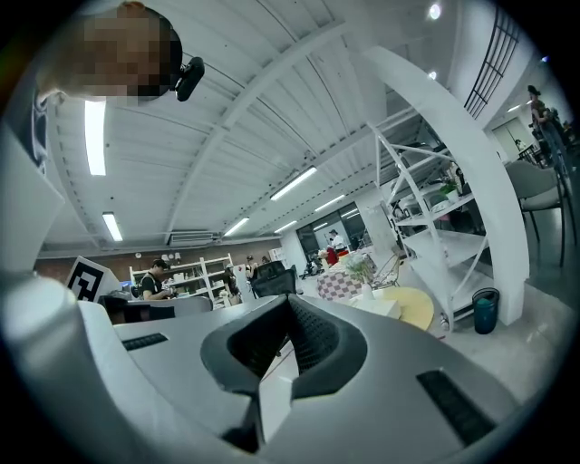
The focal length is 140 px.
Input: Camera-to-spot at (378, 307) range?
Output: approximately 0.5 meters
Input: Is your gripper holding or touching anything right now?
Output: No, my gripper isn't holding anything, as there is only empty space between its jaws.
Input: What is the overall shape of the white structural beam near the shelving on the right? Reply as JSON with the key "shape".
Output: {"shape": "curved arch"}
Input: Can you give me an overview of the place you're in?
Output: I'm in a large, open indoor workspace with a white ribbed ceiling and long strip lights. Several people are around, along with shelves, chairs and work surfaces. Someone wearing a head-mounted device is close to me at the upper left.
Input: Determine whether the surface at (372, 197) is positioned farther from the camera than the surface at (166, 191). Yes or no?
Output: yes
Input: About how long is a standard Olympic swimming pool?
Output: An Olympic swimming pool is 50 metres long.
